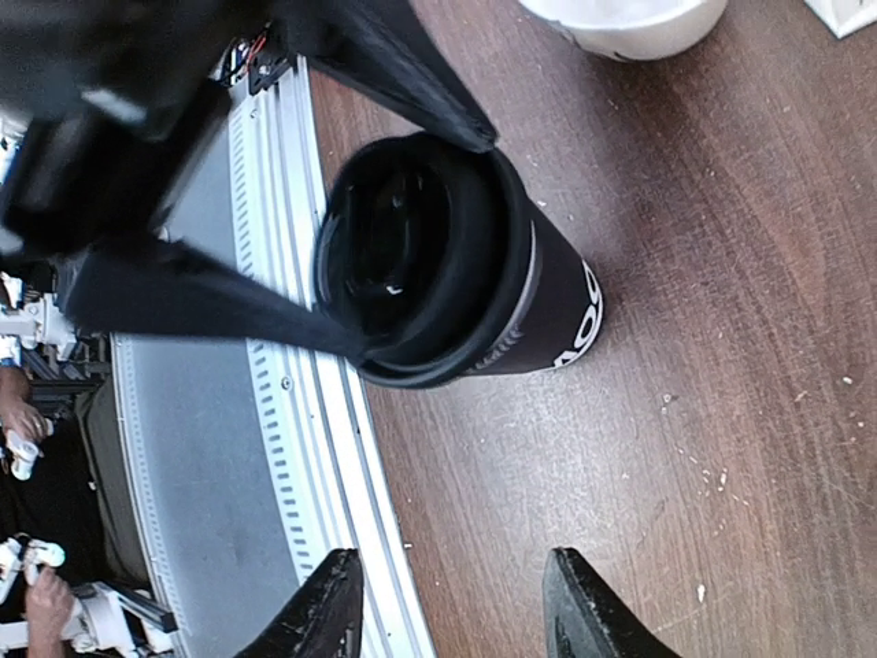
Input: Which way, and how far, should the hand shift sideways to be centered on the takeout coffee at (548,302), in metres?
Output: right: 0.031
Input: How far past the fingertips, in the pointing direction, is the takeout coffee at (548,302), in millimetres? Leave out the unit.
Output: 75
